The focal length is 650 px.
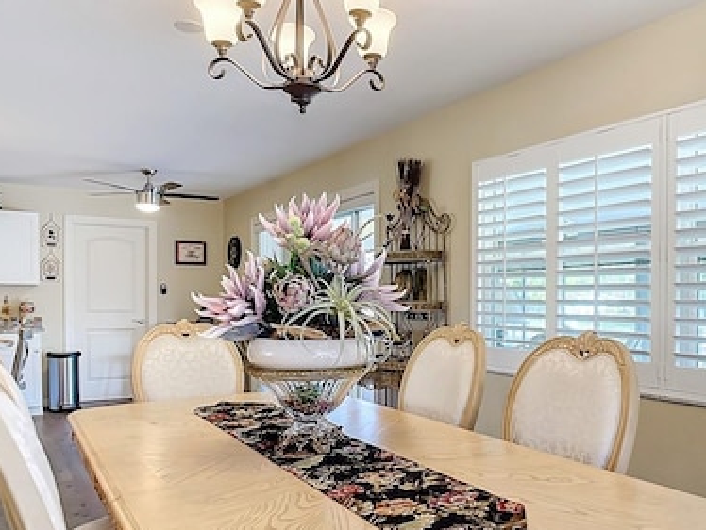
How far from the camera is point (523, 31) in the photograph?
9.43 ft

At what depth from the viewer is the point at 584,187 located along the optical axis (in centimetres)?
306

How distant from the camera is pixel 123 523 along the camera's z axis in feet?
4.26

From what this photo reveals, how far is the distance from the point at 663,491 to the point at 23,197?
24.3 ft

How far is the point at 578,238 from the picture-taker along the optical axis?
3.09 metres

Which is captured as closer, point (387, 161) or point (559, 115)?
point (559, 115)

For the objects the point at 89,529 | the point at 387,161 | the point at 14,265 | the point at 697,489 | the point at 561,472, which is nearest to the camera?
the point at 561,472

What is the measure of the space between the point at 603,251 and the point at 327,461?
1839 mm

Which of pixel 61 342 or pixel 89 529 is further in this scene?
pixel 61 342

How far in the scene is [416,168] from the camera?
4.25m

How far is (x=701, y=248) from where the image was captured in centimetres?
251

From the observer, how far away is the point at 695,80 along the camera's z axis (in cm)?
259

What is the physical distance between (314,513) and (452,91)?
297 cm

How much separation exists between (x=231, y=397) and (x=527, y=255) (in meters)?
1.68

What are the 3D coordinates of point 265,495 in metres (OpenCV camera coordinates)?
(-0.19, 0.51, 1.43)

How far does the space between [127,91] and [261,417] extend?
2414 mm

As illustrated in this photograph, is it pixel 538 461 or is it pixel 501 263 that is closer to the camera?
pixel 538 461

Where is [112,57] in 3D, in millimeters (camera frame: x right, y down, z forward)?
(-1167, -1012, 3376)

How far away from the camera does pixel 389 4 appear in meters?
2.66

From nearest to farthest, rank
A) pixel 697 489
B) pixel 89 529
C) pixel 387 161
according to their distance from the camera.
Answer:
pixel 89 529, pixel 697 489, pixel 387 161

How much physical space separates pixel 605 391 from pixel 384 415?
85 centimetres

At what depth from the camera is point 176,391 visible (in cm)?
301

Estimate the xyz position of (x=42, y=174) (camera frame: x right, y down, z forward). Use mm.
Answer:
(-2999, -867, 6700)
